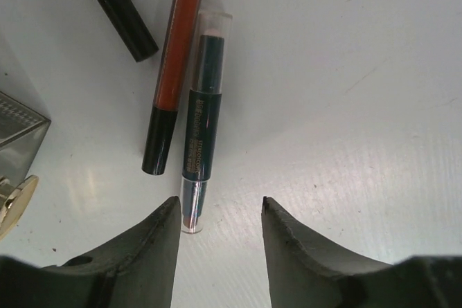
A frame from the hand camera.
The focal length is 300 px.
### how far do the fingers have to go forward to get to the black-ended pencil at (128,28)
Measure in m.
0.056 m forward.

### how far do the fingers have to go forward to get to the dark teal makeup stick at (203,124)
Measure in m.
0.032 m forward.

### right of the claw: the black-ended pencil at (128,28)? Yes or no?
No.

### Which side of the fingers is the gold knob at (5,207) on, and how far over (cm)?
Should be 10.3 cm left.

